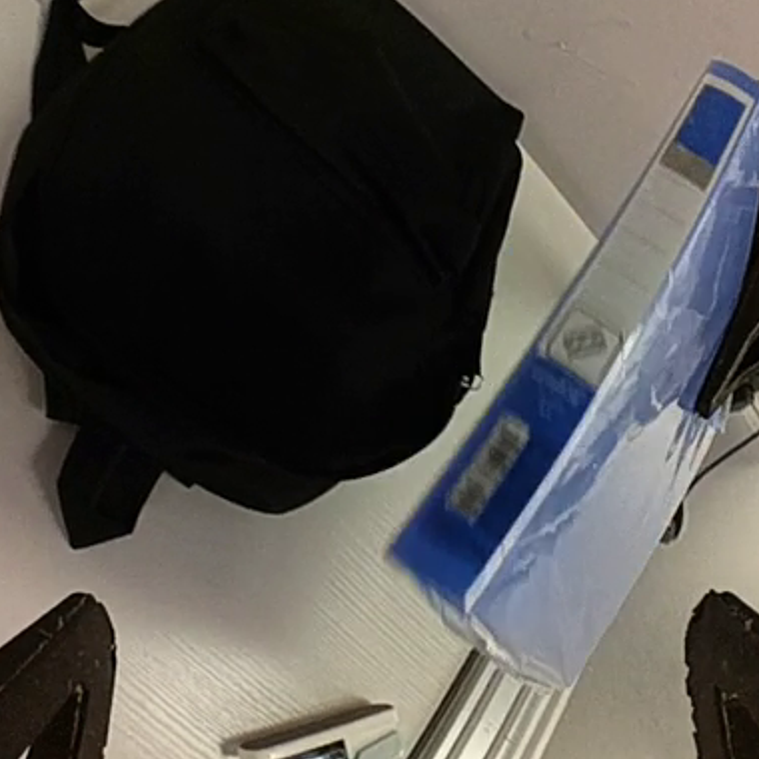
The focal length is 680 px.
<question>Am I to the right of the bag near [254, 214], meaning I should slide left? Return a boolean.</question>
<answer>true</answer>
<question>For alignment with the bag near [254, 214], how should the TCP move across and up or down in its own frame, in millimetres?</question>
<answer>left by 85 mm; down by 32 mm</answer>
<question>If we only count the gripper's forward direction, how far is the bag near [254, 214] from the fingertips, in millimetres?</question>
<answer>approximately 284 mm</answer>
